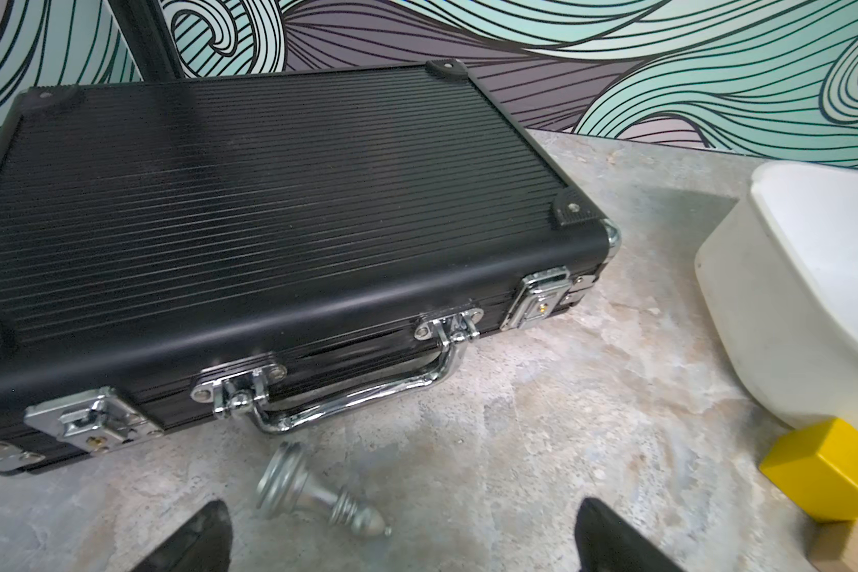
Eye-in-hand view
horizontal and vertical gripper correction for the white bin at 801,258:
Right 0.197 meters and up 0.034 meters.
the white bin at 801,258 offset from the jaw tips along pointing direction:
0.102 meters.
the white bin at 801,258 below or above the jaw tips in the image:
Above.
